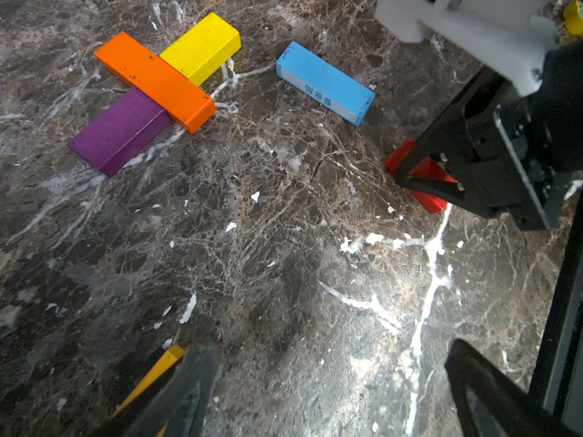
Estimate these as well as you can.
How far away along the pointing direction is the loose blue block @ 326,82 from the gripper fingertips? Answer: I'd say 174 millimetres.
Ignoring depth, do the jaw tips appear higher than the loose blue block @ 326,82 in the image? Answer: No.
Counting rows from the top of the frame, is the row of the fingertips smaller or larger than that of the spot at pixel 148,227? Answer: The row number is larger for the fingertips.
